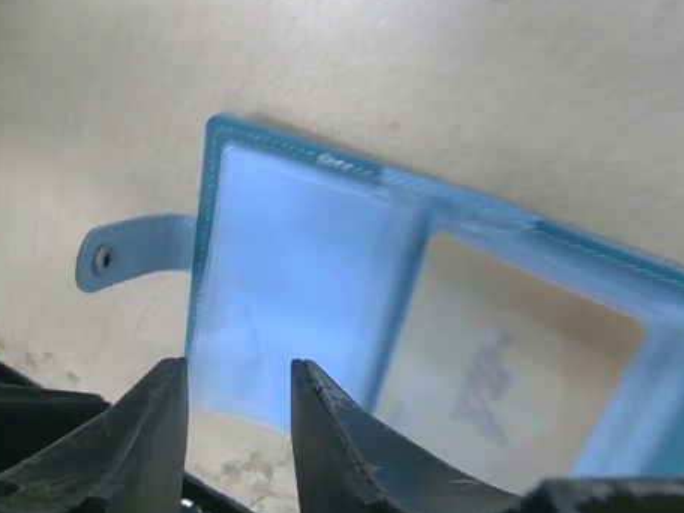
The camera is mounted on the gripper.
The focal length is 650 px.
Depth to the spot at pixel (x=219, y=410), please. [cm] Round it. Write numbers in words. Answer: Twenty-four centimetres
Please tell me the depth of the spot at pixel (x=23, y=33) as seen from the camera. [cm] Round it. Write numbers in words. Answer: Twenty-five centimetres
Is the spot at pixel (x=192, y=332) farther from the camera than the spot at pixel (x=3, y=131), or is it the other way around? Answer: The spot at pixel (x=3, y=131)
